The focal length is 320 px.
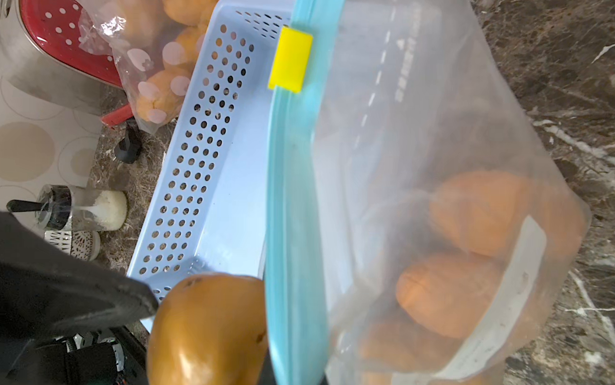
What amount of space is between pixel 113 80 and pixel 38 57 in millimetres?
82

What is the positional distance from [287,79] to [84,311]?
12.1cm

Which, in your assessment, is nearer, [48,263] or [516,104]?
[48,263]

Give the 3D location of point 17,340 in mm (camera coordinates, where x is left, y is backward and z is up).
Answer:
(130, -141, -61)

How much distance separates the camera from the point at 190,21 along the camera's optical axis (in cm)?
34.0

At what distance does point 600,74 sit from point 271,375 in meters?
0.296

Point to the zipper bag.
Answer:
[429, 103]

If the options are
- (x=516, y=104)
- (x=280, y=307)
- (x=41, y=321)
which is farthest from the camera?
(x=516, y=104)

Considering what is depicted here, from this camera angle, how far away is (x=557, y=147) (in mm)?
245

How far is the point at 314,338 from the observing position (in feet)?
0.234

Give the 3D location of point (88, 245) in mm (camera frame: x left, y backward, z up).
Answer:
(369, -527, -82)

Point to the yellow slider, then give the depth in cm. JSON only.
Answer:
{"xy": [291, 58], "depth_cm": 8.2}

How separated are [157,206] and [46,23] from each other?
24.2 centimetres

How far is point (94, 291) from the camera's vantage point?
119 millimetres

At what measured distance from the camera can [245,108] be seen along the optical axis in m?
0.399

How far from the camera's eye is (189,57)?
1.159ft

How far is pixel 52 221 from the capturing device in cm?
43.9

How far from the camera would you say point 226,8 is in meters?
0.328

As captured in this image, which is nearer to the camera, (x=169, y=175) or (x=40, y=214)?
(x=169, y=175)
